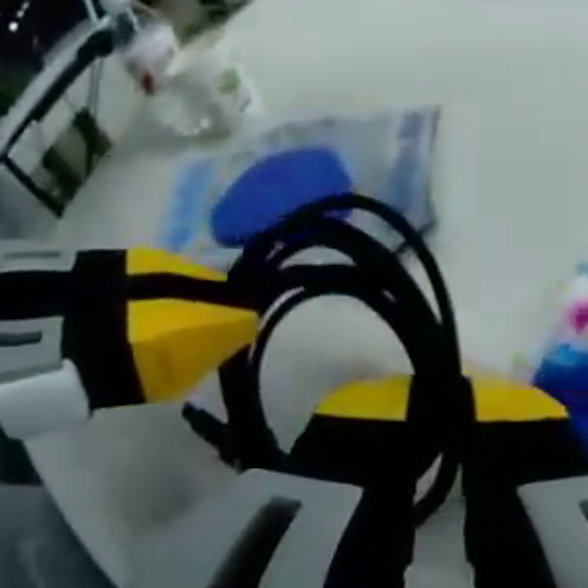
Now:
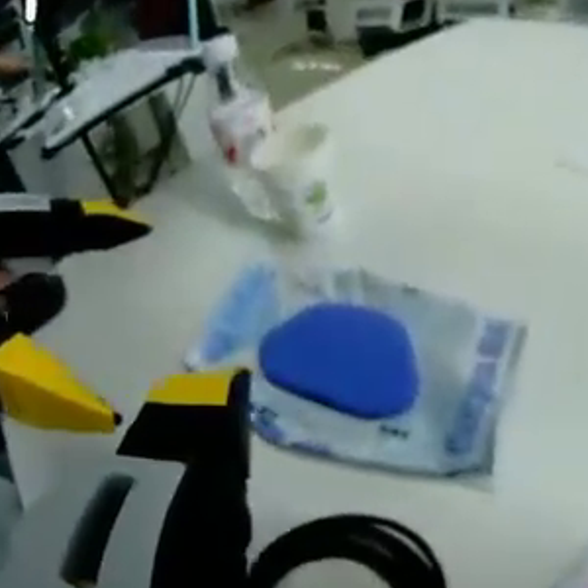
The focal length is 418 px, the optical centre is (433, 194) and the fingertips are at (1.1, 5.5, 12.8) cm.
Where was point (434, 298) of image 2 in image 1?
[352, 120]
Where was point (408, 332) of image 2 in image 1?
[334, 150]
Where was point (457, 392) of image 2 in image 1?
[386, 173]
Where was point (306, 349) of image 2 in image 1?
[250, 200]
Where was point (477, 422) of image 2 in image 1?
[409, 185]
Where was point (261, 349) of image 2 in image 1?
[212, 220]
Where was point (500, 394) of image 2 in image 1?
[427, 159]
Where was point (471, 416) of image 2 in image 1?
[403, 183]
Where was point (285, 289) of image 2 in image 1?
[222, 167]
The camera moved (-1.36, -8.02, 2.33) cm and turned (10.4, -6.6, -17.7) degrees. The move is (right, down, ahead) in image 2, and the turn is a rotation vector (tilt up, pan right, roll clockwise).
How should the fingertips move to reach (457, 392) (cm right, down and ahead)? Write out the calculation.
Same point in image 1: (386, 173)
Lens distortion: too large to triangulate
Depth by eye ≈ 20.8 cm
Right of the camera ≈ 1.3 cm
Down from the camera ≈ 10.7 cm
From the fingertips = (right, down, depth) - fingertips = (1.3, 10.7, 20.8) - (1.1, 5.5, 12.8) = (0.2, 5.2, 8.0) cm
Would the fingertips close on that exact spot? no
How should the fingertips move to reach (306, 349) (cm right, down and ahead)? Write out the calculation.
Same point in image 1: (250, 200)
Lens distortion: too large to triangulate
Depth by eye ≈ 24.4 cm
Right of the camera ≈ -8.1 cm
Down from the camera ≈ 9.9 cm
From the fingertips = (right, down, depth) - fingertips = (-8.1, 9.9, 24.4) - (1.1, 5.5, 12.8) = (-9.2, 4.4, 11.6) cm
Would the fingertips close on that exact spot? no
